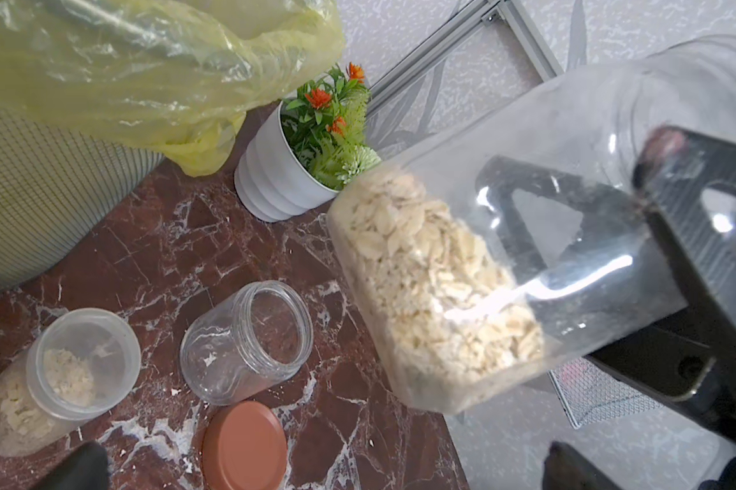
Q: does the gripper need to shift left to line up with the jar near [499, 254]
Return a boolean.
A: false
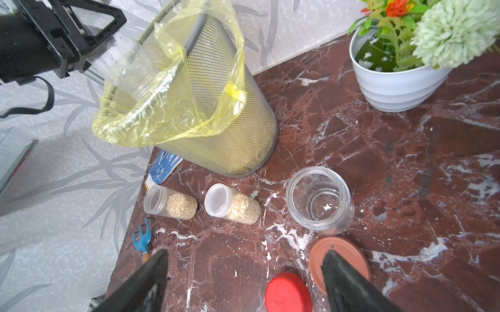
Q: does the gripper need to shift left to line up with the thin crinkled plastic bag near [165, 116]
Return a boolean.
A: true
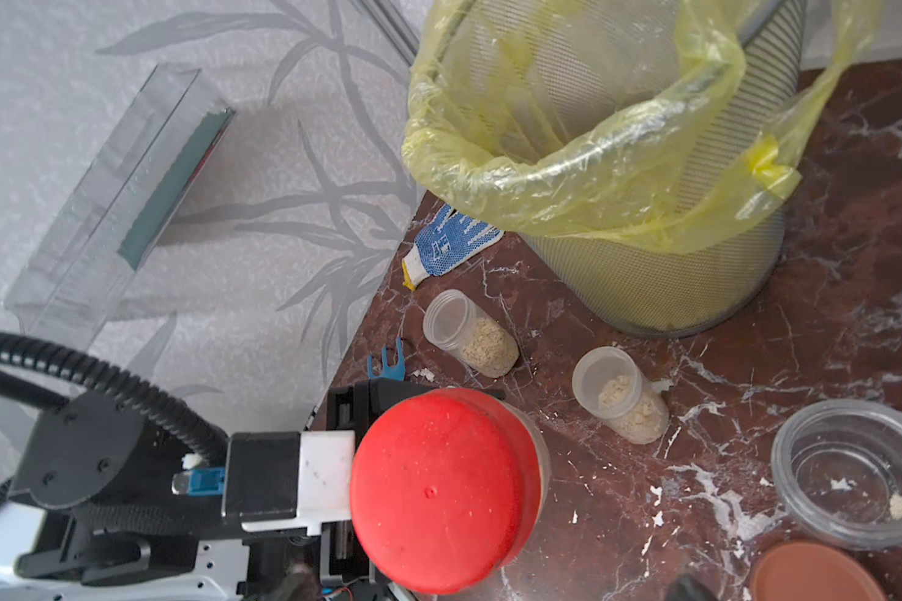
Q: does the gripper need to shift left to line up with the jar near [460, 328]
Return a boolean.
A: true
